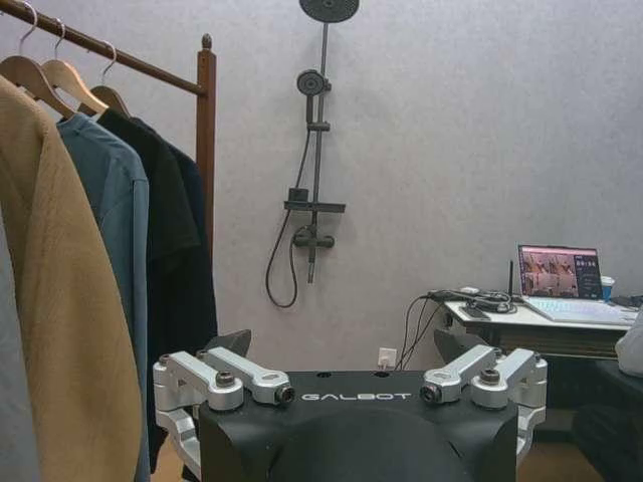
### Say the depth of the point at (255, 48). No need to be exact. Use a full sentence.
From the viewpoint of this photo, the point at (255, 48) is 1.8 m away.

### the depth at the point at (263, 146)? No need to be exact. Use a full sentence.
Looking through the camera, the point at (263, 146) is about 1.9 m away.

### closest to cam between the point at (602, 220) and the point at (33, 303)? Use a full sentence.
From the camera's viewpoint, the closer of the point at (602, 220) and the point at (33, 303) is the point at (33, 303).

